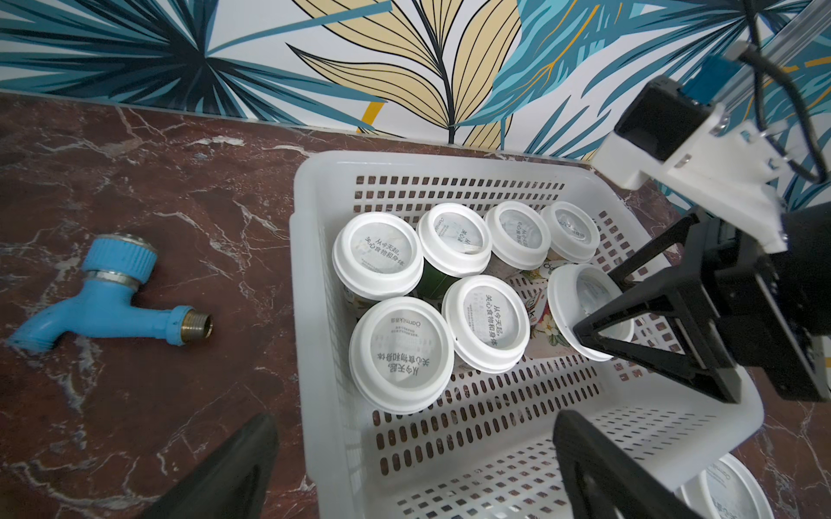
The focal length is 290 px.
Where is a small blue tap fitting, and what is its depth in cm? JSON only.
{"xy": [107, 301], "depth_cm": 20.7}
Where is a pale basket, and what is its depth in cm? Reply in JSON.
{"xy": [310, 270], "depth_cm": 17.8}
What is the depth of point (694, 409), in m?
0.251
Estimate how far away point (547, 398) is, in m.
0.291
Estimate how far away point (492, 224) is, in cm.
28.2
